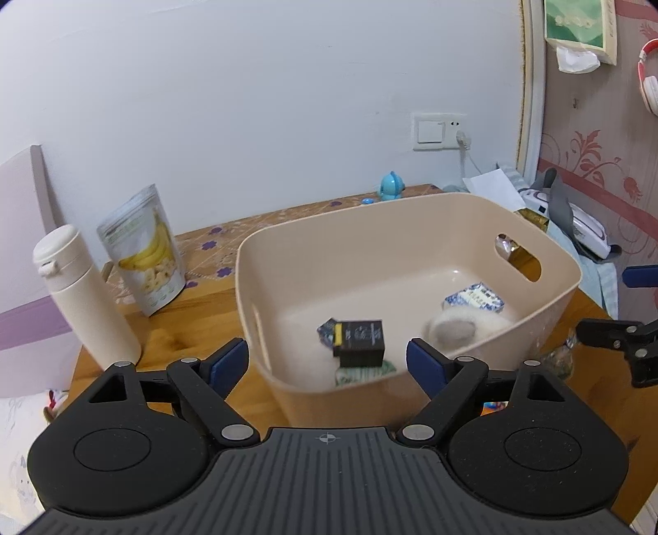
> nearer the camera? the black box or the beige bin
I'd say the black box.
> dist the black box at x=357, y=340 to the beige bin at x=389, y=261?
About 14.4 centimeters, straight-line.
> Quick check: width of the black box?
4.3 centimeters, roughly.
